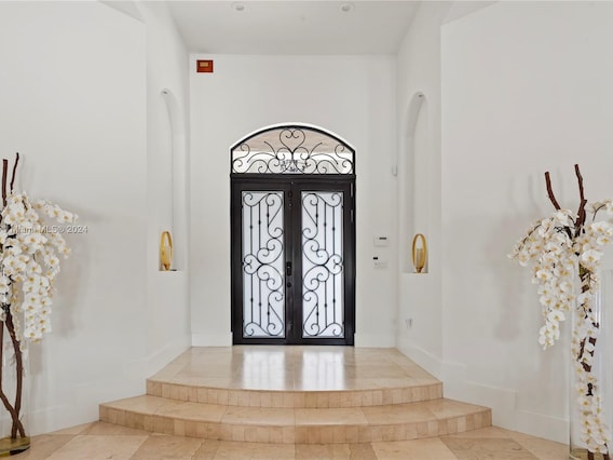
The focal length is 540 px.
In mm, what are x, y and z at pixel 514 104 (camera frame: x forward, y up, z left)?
(4240, 981, -1620)

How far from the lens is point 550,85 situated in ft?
13.2

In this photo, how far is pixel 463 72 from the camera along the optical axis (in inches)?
181

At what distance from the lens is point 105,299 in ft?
14.3

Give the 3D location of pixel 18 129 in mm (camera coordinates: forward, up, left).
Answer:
(3923, 744, 2119)

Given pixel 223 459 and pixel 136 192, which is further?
pixel 136 192

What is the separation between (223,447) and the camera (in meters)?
3.73

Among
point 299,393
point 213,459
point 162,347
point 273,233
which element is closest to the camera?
point 213,459

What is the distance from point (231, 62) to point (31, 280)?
3.91 metres

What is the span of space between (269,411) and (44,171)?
2.51 meters

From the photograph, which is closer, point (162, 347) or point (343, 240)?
point (162, 347)

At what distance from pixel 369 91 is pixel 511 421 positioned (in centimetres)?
404

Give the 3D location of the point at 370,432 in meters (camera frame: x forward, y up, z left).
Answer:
(3.86, -1.45, -0.46)

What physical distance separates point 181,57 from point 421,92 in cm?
271

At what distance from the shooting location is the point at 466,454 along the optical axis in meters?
3.64

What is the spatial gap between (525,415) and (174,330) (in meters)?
3.41

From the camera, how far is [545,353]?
3993mm

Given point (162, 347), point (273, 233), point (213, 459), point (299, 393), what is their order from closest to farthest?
1. point (213, 459)
2. point (299, 393)
3. point (162, 347)
4. point (273, 233)

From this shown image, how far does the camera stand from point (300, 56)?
654 cm

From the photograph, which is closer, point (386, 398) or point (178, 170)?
point (386, 398)

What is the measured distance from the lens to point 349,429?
3.85 m

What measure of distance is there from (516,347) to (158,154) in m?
3.67

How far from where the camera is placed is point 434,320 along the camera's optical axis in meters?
4.89
